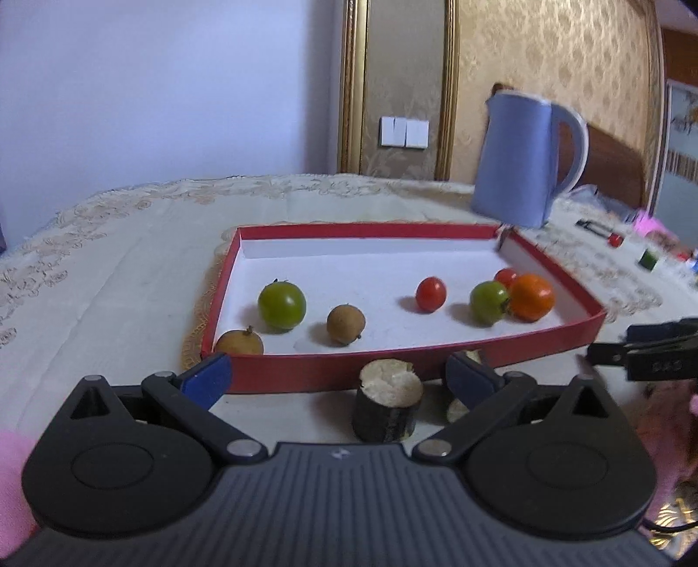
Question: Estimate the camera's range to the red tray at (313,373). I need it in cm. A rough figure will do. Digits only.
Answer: 17

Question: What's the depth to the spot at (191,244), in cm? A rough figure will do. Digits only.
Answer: 36

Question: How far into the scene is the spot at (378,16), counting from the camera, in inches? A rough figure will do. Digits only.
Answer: 29

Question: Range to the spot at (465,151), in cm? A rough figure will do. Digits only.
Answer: 108

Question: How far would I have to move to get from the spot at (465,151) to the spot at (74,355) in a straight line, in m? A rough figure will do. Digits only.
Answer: 1.24

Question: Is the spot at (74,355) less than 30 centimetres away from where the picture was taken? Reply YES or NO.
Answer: YES

